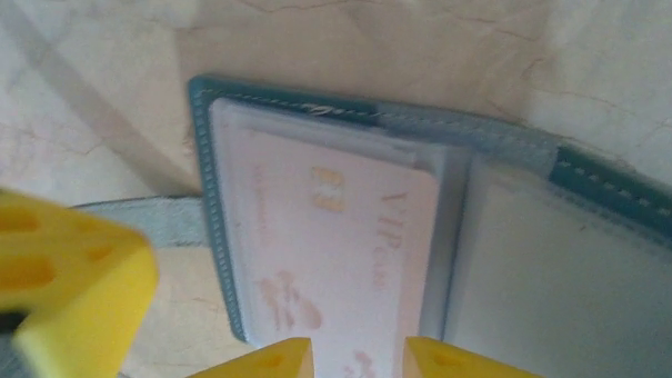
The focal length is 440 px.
What depth would a depth sensor at the camera report for the pale pink credit card at <332, 249>? A rough figure will do.
Answer: about 5 in
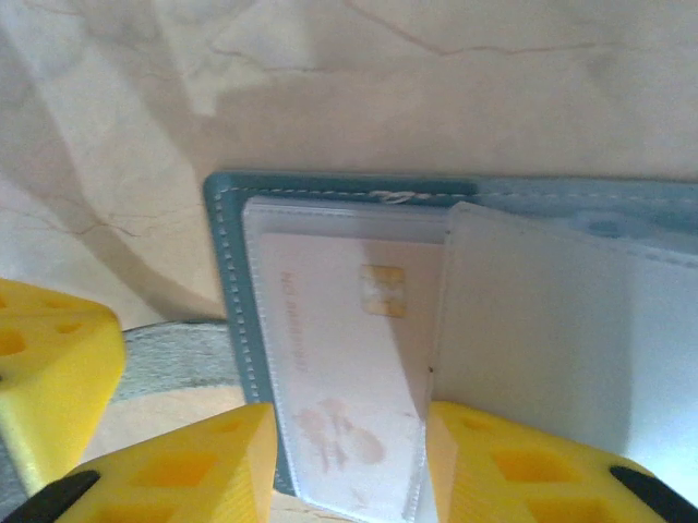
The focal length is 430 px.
What depth would a depth sensor at the camera report for the pale credit card at <338, 327>? A rough figure will do.
Answer: about 4 in
